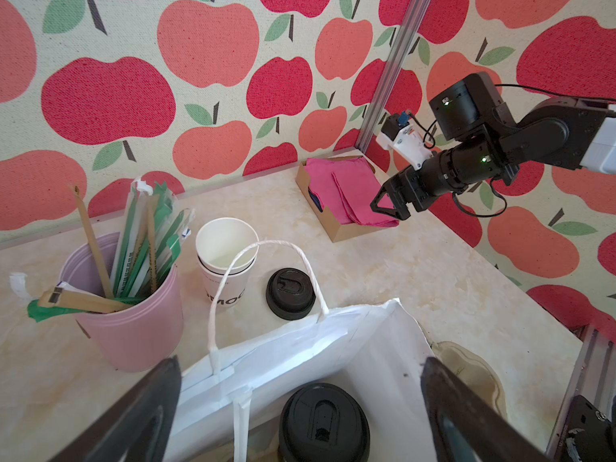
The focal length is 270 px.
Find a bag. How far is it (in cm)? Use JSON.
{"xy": [360, 347], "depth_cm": 27.0}
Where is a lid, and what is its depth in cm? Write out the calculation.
Location: (323, 424)
Opposite edges: (280, 422), (367, 422)
Span in pixels = 367 - 280 = 87 px
Real span ~ 8.6 cm
Depth = focal length * real span / span in pixels = 270 * 8.6 / 87 = 26.7 cm
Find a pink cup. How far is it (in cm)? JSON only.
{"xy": [135, 335], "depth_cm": 30.5}
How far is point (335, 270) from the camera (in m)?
0.56
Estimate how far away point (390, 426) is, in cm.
25.4
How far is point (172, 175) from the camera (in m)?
0.59
